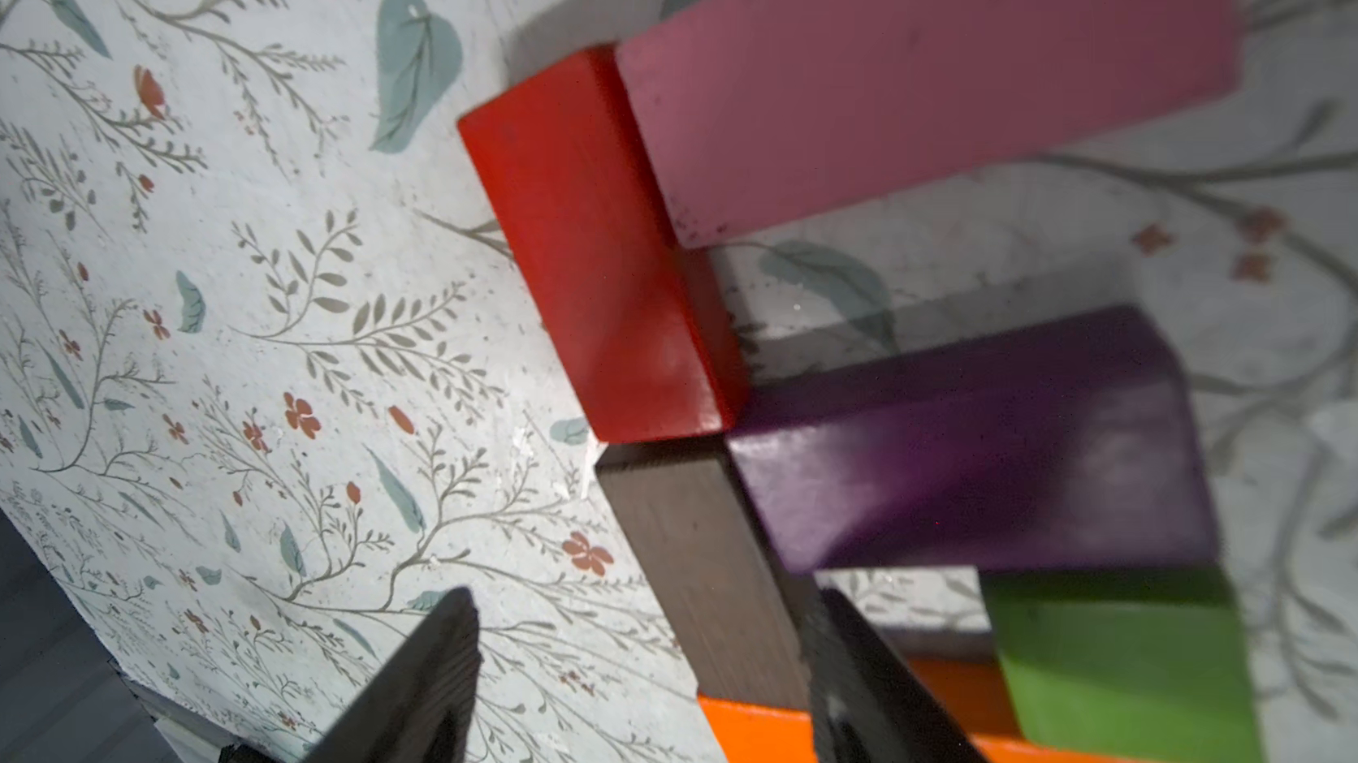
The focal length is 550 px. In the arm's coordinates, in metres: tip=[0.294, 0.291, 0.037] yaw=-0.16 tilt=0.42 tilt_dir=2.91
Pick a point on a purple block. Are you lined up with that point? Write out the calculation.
Purple block: at (972, 438)
Spot straight below the gripper: (686, 550)
Error right in the picture ≈ 0.041 m
Error up in the picture ≈ 0.038 m
Picture right, in the arm's axes = (cos(yaw), sin(yaw)) = (cos(-0.16), sin(-0.16)) = (0.987, -0.159)
Picture up, in the arm's axes = (-sin(yaw), cos(yaw)) = (0.159, 0.987)
Move = error right × picture right + error up × picture up = 0.041 × (0.987, -0.159) + 0.038 × (0.159, 0.987) = (0.047, 0.031) m
Target = tip + move = (0.294, 0.291) + (0.047, 0.031) = (0.341, 0.322) m
Length of the move = √(0.047² + 0.031²) = 0.056 m
Lined up (within 0.02 m)? 0.056 ≥ 0.02, so no
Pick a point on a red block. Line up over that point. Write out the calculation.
Red block: at (602, 243)
Spot straight below the gripper: (686, 550)
Error right in the picture ≈ -0.015 m
Error up in the picture ≈ 0.058 m
Picture right, in the arm's axes = (cos(yaw), sin(yaw)) = (cos(-0.16), sin(-0.16)) = (0.987, -0.159)
Picture up, in the arm's axes = (-sin(yaw), cos(yaw)) = (0.159, 0.987)
Move = error right × picture right + error up × picture up = -0.015 × (0.987, -0.159) + 0.058 × (0.159, 0.987) = (-0.006, 0.060) m
Target = tip + move = (0.294, 0.291) + (-0.006, 0.060) = (0.288, 0.351) m
Length of the move = √((-0.006)² + 0.060²) = 0.060 m
Lined up to begin with (within 0.02 m)? 0.060 ≥ 0.02, so no
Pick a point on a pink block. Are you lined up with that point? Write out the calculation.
Pink block: at (930, 23)
Spot straight below the gripper: (686, 550)
Error right in the picture ≈ 0.026 m
Error up in the picture ≈ 0.087 m
Picture right, in the arm's axes = (cos(yaw), sin(yaw)) = (cos(-0.16), sin(-0.16)) = (0.987, -0.159)
Picture up, in the arm's axes = (-sin(yaw), cos(yaw)) = (0.159, 0.987)
Move = error right × picture right + error up × picture up = 0.026 × (0.987, -0.159) + 0.087 × (0.159, 0.987) = (0.039, 0.082) m
Target = tip + move = (0.294, 0.291) + (0.039, 0.082) = (0.333, 0.373) m
Length of the move = √(0.039² + 0.082²) = 0.091 m
Lined up (within 0.02 m)? 0.091 ≥ 0.02, so no
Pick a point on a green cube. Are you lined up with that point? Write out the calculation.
Green cube: at (1117, 663)
Spot straight below the gripper: (686, 550)
Error right in the picture ≈ 0.067 m
Error up in the picture ≈ 0.008 m (measured in the arm's xy plane; from this camera angle, the point appears below the landing spot)
Picture right, in the arm's axes = (cos(yaw), sin(yaw)) = (cos(-0.16), sin(-0.16)) = (0.987, -0.159)
Picture up, in the arm's axes = (-sin(yaw), cos(yaw)) = (0.159, 0.987)
Move = error right × picture right + error up × picture up = 0.067 × (0.987, -0.159) + 0.008 × (0.159, 0.987) = (0.067, -0.003) m
Target = tip + move = (0.294, 0.291) + (0.067, -0.003) = (0.361, 0.288) m
Length of the move = √(0.067² + (-0.003)²) = 0.067 m
Lined up (within 0.02 m)? 0.067 ≥ 0.02, so no
